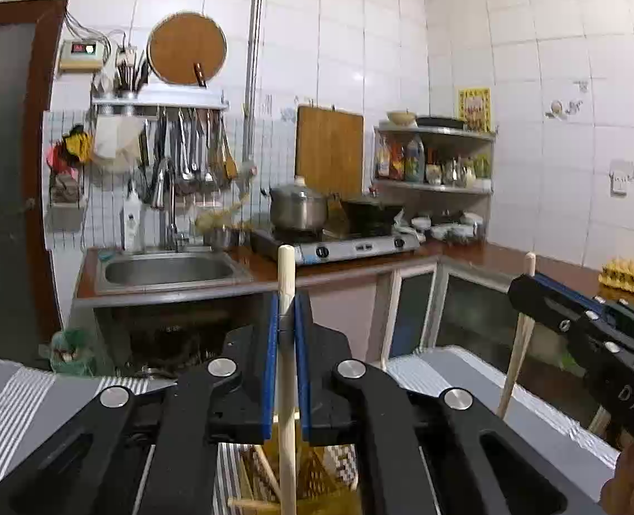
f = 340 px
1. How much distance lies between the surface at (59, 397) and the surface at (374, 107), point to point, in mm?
Estimated: 1994 millimeters.
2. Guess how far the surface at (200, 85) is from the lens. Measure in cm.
Around 130.9 centimeters.
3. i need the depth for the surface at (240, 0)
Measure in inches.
About 50.8 inches.
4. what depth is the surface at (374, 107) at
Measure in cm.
The depth is 187.8 centimeters.
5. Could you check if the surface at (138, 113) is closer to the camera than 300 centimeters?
Yes
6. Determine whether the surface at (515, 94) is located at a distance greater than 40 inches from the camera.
Yes
